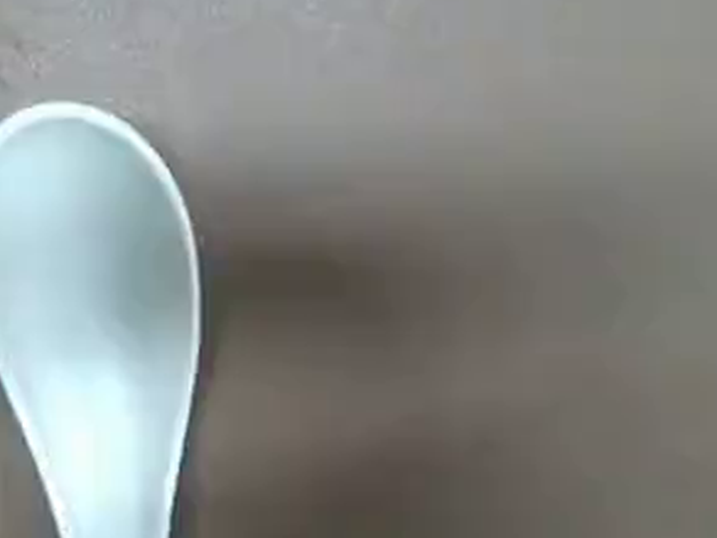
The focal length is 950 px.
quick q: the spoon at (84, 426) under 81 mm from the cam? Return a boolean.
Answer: False
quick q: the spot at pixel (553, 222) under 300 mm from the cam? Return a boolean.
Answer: True
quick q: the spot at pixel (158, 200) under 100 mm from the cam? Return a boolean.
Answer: False
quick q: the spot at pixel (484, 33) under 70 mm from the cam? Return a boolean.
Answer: False
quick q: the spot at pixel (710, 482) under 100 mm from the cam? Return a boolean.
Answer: False
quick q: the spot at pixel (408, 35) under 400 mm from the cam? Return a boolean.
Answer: True
